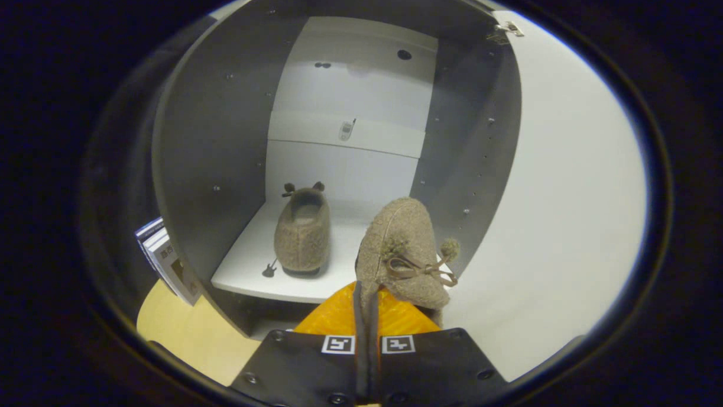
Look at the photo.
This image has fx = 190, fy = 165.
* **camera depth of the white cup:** Not found.
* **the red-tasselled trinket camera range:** Not in view.
* **depth at the spot at pixel (x=344, y=279):** 22cm.
* **Euclidean the spot at pixel (x=486, y=186)–the tiny dark guitar-shaped trinket at (x=269, y=269):** 30cm.
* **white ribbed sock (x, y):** No white ribbed sock visible.
* **depth of the spot at pixel (x=257, y=291):** 17cm.
